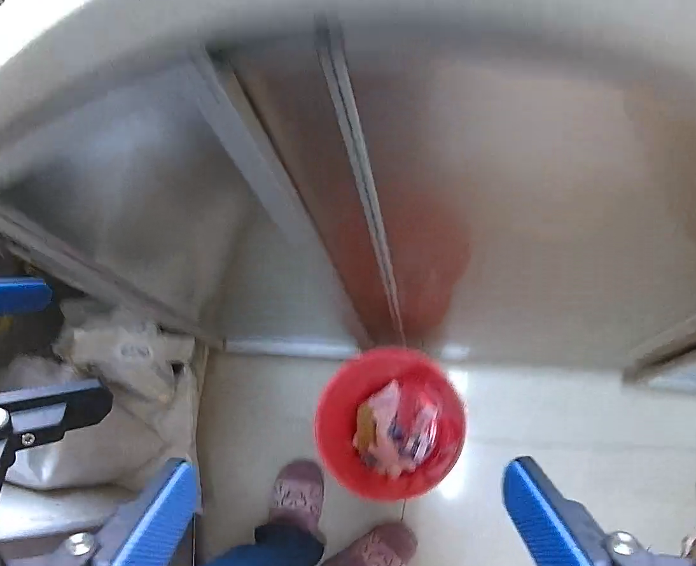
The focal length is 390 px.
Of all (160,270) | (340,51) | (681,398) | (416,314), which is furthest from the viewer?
(681,398)

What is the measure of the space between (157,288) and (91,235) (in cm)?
16.5

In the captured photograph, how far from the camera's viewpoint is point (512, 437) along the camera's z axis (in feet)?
2.216

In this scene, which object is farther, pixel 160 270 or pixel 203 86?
pixel 160 270

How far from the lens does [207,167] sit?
0.226 m

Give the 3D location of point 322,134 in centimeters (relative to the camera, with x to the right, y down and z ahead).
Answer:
(-1.3, -8.1, 19.9)

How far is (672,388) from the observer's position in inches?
25.14

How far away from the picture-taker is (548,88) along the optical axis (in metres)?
0.139

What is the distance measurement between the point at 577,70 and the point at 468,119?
0.200 feet

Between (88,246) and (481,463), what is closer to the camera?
(88,246)

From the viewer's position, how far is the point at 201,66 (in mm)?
146

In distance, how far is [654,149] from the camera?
14.9 centimetres

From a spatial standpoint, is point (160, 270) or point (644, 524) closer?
point (160, 270)

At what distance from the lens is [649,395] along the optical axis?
647mm

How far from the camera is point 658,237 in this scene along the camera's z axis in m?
0.217

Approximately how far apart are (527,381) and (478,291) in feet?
1.455

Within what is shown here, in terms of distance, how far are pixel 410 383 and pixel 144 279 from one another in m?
0.451

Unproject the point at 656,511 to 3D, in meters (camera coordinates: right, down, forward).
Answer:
(0.694, 0.465, 0.540)

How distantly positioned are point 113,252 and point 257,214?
19.4cm

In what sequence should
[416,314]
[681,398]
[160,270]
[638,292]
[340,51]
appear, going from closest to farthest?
1. [340,51]
2. [638,292]
3. [160,270]
4. [416,314]
5. [681,398]

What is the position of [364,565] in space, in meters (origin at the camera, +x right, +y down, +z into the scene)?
(0.029, 0.506, 0.568)

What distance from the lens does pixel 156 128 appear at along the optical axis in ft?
0.606

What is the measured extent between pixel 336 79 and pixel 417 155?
0.218ft
